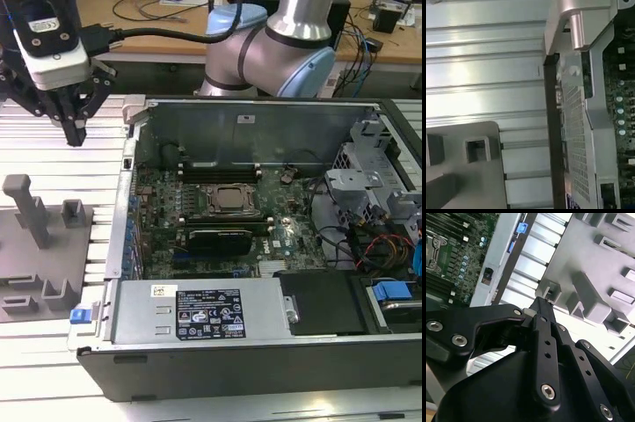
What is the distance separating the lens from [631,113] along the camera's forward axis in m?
0.360

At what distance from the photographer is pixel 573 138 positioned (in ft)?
0.931

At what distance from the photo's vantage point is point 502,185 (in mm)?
358

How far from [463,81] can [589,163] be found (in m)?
0.221

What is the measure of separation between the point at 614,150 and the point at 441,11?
29.9 cm

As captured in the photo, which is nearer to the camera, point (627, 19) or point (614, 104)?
point (627, 19)

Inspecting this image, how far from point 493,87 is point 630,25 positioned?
179mm

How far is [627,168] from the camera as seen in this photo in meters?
0.350

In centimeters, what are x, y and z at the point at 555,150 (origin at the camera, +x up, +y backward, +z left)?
(-5.7, -35.2, -3.1)

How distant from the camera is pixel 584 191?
9.58 inches

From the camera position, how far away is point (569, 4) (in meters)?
0.219

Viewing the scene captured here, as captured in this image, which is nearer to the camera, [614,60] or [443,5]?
[614,60]

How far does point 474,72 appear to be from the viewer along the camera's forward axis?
1.246 ft

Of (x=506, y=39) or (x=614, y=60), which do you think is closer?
(x=614, y=60)

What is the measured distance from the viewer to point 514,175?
1.198 ft

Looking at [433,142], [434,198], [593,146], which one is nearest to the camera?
[593,146]

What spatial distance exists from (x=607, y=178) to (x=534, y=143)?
176 millimetres

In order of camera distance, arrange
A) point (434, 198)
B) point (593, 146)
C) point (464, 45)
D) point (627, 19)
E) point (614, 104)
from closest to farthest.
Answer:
point (593, 146) → point (434, 198) → point (627, 19) → point (614, 104) → point (464, 45)

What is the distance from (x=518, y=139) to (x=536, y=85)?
0.074m

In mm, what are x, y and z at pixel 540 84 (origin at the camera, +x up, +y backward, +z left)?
(26, -380, -14)

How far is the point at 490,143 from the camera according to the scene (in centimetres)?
33.1

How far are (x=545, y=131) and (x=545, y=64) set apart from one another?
8.6cm

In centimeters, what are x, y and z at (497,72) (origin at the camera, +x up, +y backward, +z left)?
(4.2, -38.1, 4.3)
